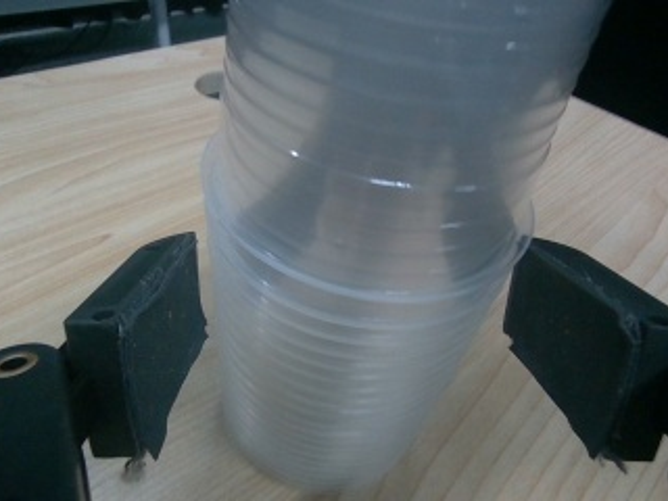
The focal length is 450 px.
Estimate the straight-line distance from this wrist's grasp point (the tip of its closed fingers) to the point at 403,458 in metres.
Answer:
0.080

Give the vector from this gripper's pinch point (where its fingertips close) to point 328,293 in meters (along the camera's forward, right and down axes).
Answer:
(-0.030, -0.006, 0.001)

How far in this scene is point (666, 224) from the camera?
11.12 inches

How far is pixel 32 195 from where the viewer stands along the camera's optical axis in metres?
0.223

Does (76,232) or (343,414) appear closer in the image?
(343,414)

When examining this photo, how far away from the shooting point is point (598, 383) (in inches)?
3.07

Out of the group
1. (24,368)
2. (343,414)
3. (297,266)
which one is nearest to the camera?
(24,368)

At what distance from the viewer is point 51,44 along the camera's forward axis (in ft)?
5.413

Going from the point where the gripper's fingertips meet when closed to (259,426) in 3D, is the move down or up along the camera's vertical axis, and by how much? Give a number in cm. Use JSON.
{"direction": "down", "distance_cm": 4.2}

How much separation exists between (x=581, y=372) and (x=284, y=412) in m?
0.065

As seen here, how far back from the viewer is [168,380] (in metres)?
0.081

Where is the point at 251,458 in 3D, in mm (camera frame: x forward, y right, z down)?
(143, -27, 67)

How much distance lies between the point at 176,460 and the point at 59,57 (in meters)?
1.904

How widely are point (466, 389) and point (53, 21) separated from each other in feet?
6.862

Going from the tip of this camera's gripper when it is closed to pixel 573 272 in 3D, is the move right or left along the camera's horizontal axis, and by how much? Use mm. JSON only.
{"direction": "right", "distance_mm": 40}

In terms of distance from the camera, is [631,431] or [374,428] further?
[374,428]

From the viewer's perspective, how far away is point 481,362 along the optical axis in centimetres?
18.9

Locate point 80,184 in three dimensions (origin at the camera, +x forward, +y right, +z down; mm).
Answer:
(234, -136, -35)

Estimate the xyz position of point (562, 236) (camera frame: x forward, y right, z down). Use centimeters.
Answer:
(25.8, 12.7, -0.8)

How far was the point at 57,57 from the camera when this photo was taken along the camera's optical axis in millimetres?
1592

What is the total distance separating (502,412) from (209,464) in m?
0.108

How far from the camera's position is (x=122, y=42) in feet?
5.704

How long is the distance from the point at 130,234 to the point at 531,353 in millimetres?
184

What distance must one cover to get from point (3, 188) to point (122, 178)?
58 mm

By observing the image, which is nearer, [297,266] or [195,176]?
[297,266]

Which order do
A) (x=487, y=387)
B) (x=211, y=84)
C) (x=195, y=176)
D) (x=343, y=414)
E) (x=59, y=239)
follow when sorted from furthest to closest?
(x=211, y=84) > (x=195, y=176) > (x=59, y=239) > (x=487, y=387) > (x=343, y=414)

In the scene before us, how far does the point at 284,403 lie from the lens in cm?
10.8
